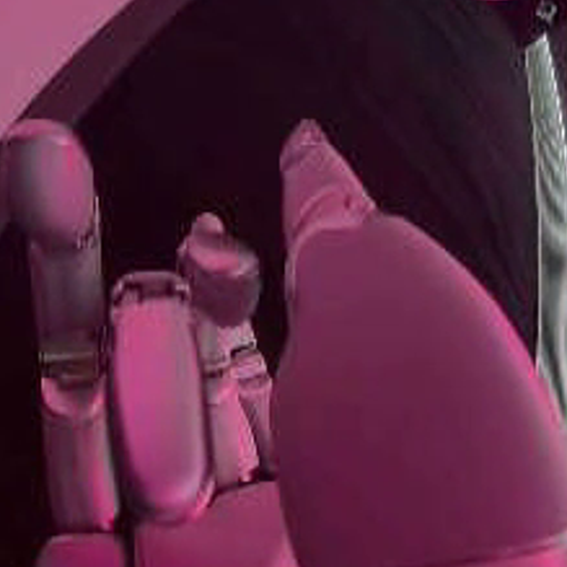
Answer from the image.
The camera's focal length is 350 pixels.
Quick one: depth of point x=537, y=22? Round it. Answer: Its depth is about 226 cm.
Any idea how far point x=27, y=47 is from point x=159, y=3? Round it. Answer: That's roughly 21 cm.
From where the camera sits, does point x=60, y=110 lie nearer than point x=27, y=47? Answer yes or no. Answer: no
